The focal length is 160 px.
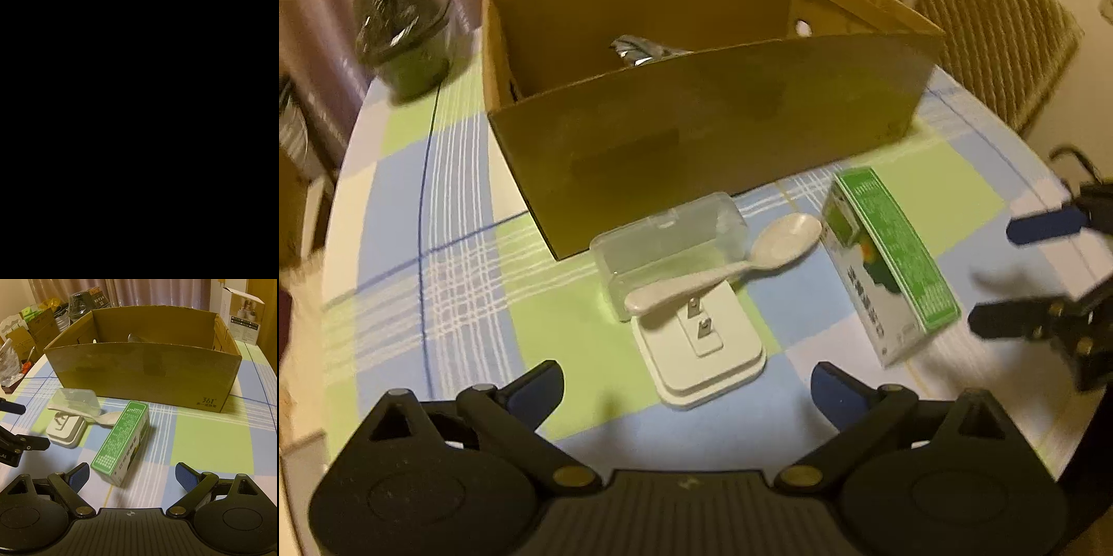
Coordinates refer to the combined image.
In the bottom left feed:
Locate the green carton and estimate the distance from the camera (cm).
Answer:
(120, 443), 19.5 cm

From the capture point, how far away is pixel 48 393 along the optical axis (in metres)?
0.36

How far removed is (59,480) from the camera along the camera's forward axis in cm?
7.7

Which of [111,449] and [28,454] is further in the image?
[28,454]

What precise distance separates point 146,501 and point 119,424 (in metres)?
0.11

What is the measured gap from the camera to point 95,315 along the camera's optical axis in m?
0.36

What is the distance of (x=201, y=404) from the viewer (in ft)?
0.89

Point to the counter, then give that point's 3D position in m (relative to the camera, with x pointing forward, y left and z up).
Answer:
(212,440), at (0.245, -0.123, -0.037)

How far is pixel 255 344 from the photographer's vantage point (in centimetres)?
42.3

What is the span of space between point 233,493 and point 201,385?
0.20 metres

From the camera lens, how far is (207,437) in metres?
0.25

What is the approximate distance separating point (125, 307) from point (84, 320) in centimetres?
10.9

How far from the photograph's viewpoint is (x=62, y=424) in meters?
0.25

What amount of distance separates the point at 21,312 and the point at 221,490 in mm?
1762

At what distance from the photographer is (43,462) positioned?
248 mm

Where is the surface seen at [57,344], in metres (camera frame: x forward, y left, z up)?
(0.270, 0.163, 0.152)

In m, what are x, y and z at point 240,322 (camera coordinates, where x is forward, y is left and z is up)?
(0.386, -0.351, 0.325)

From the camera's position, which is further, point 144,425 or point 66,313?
point 66,313

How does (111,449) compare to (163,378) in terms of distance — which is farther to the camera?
(163,378)
